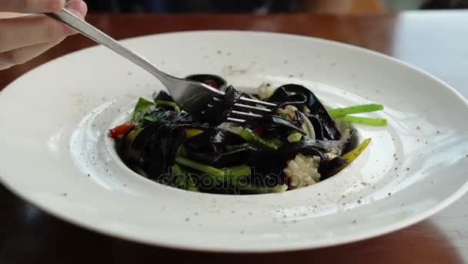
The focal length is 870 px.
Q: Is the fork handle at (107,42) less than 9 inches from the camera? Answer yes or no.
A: no
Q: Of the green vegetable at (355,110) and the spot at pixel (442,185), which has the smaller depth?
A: spot at pixel (442,185)
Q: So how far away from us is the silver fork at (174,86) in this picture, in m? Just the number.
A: 0.529
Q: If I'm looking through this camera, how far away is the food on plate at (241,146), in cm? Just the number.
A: 51.8
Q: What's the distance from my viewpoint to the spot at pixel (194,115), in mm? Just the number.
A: 539
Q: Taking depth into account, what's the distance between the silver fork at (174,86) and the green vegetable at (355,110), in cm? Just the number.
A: 12.0
